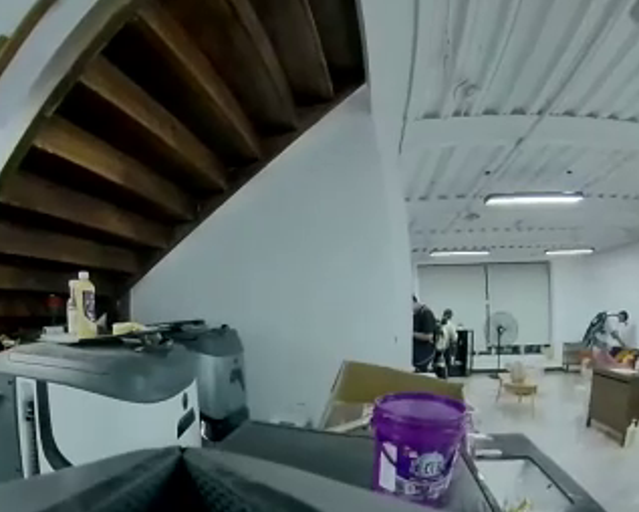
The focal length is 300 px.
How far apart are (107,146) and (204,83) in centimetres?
50.5

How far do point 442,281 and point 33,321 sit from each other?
6.109 m

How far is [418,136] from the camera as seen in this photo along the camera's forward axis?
2.643 m

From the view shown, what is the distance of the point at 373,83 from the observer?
1759 millimetres

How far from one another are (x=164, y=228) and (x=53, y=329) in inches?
46.39

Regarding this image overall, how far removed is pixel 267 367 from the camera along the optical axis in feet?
5.804

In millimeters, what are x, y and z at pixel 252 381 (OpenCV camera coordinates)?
(-373, 777, 1764)

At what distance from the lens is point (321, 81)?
1.725 m

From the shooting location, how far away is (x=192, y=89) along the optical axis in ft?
3.788

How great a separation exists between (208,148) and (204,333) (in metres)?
1.038

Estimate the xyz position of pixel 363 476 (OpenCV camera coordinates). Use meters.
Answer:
(0.124, 0.438, 0.563)

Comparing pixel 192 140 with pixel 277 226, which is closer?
pixel 192 140

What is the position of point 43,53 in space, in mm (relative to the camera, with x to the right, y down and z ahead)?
(-1107, -1016, 894)

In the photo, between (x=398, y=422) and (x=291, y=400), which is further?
(x=291, y=400)

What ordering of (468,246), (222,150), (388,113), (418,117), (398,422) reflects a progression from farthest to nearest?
1. (468,246)
2. (418,117)
3. (388,113)
4. (222,150)
5. (398,422)

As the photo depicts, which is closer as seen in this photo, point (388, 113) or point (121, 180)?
point (121, 180)

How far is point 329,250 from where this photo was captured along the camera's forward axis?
1856 millimetres

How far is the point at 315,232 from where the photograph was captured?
73.77 inches

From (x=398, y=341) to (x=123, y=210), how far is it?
5.879 ft

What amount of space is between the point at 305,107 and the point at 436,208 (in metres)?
3.121

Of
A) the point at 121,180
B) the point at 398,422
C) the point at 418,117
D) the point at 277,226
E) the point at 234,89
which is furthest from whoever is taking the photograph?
the point at 418,117

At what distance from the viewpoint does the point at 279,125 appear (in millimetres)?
1825

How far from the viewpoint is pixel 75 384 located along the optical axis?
494 millimetres
